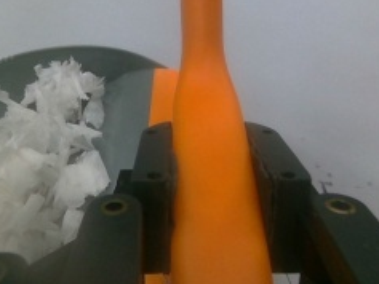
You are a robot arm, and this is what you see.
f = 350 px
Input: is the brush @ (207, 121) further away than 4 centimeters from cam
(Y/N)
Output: Y.
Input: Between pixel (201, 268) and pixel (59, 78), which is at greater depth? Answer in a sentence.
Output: That's pixel (59, 78).
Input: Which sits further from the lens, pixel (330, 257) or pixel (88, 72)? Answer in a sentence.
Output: Pixel (88, 72) sits farther back.
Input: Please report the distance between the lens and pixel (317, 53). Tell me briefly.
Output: Roughly 23 centimeters.
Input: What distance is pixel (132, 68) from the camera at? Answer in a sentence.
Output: The depth is 22 centimeters.
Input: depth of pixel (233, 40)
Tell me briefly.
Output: Approximately 25 centimeters.
